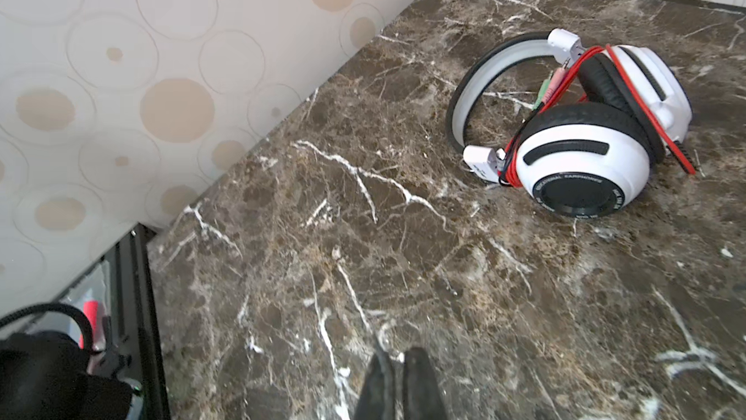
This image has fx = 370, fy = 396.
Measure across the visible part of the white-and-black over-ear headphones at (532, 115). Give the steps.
True size ≈ 23.3 cm
Edges: (452, 97), (682, 149)
Size in the image = sqrt((682 - 452)^2 + (149 - 97)^2) = 236 px
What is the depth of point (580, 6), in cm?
49.4
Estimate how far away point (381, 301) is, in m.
0.37
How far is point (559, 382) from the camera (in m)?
0.27
